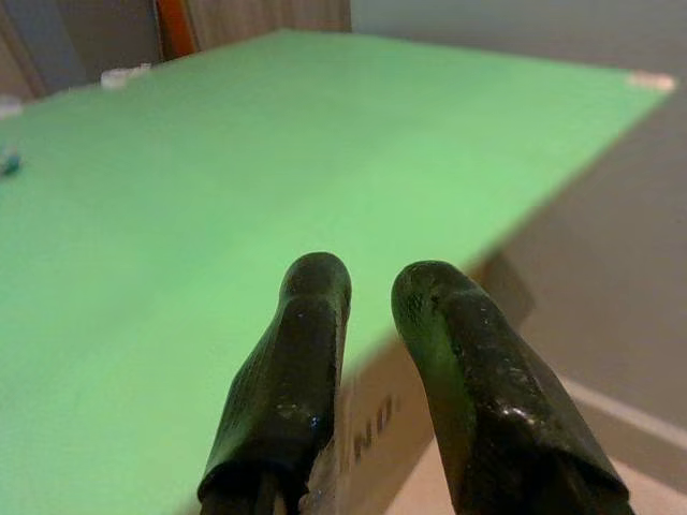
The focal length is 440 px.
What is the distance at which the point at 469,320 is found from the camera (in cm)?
7.0

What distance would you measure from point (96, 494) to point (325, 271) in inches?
3.58

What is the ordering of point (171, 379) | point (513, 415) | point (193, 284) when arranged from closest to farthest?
point (513, 415)
point (171, 379)
point (193, 284)

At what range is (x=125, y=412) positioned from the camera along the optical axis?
0.441 feet

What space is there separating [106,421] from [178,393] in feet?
0.072

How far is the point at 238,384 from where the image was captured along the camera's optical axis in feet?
0.212

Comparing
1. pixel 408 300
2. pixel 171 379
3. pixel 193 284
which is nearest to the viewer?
pixel 408 300

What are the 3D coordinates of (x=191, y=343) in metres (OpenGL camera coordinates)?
(-0.055, -0.032, -0.156)

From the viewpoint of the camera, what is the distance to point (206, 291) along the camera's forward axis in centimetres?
17.8

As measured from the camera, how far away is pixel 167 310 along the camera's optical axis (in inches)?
6.73

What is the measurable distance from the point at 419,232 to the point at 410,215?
0.051ft

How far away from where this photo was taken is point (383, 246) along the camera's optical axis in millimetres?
194

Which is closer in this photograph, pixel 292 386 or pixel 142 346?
pixel 292 386

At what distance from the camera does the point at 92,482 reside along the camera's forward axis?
117 millimetres

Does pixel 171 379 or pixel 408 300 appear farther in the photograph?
pixel 171 379

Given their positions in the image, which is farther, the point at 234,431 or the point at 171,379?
the point at 171,379

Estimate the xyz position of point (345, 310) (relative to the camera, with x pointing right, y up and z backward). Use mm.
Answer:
(0, -11, -87)

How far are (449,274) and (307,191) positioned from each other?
0.162 meters

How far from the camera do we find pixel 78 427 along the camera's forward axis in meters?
0.131

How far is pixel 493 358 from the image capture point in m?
0.062

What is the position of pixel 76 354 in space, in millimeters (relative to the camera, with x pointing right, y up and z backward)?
(-97, -37, -156)

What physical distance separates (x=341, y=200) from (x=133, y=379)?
131mm

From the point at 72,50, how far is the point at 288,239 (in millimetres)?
1074
